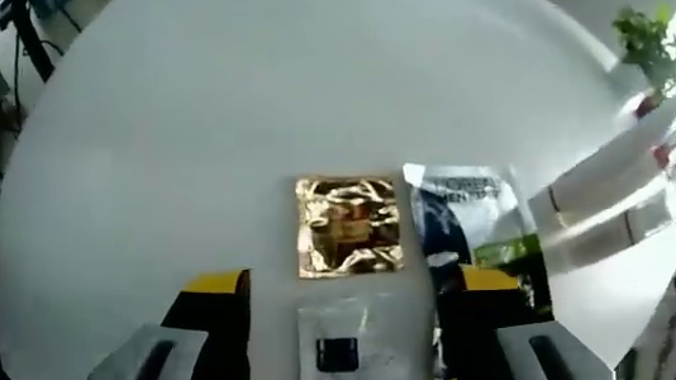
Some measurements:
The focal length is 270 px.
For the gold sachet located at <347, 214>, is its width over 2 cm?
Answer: Yes.
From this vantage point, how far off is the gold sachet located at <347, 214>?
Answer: 16.0 cm.
